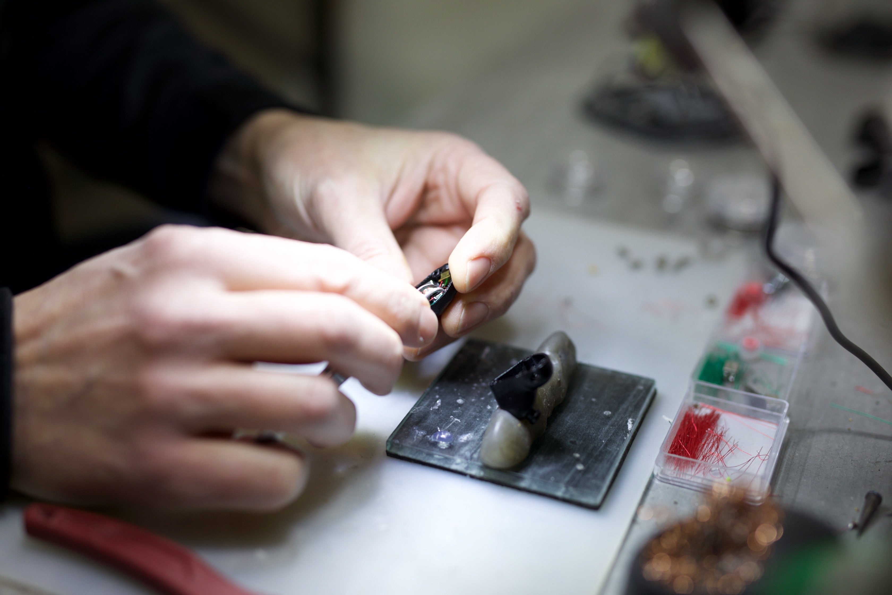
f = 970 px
Wider than 5 cm? I mean the red thread bundle seen at column 698, row 438. Answer yes or no. -> No
Give me the depth of the red thread bundle seen at column 698, row 438. Roughly is fine. -> 32 cm
